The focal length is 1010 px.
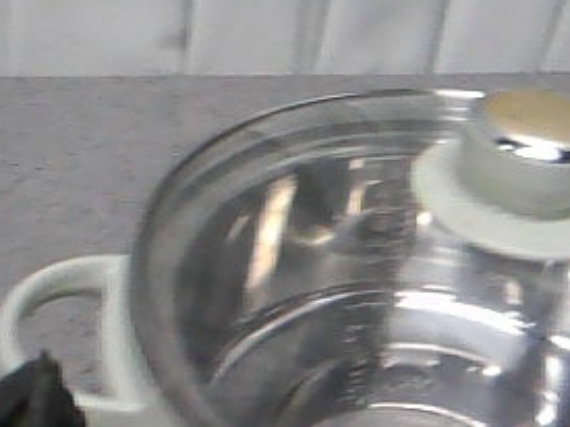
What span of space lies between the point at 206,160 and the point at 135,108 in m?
0.33

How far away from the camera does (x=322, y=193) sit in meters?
0.41

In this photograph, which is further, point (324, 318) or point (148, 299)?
point (324, 318)

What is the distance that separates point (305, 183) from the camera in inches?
15.95

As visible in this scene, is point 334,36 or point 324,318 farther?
point 334,36

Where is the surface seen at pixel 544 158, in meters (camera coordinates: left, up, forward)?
(-0.075, 0.016, 0.291)

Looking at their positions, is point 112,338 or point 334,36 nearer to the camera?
point 112,338

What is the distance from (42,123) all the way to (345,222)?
30.0 cm

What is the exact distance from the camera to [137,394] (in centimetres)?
29.4

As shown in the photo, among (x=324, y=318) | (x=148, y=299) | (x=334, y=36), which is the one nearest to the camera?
(x=148, y=299)

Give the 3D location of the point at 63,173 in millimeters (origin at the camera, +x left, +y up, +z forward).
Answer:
(129, 24, 611)

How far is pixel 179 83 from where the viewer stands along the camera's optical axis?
28.26 inches

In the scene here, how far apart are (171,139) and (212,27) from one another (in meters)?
0.10

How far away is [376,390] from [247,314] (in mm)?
90

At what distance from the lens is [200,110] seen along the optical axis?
2.254ft

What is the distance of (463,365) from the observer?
1.458 feet

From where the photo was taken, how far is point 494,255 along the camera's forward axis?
0.978 feet

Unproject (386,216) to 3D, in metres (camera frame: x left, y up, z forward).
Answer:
(-0.043, -0.001, 0.429)

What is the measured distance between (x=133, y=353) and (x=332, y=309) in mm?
148

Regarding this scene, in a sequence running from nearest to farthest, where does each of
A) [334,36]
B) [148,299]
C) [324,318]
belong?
[148,299]
[324,318]
[334,36]

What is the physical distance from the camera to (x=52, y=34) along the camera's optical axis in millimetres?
689

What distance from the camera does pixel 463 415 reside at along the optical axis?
17.37 inches

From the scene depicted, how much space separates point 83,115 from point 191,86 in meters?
0.08
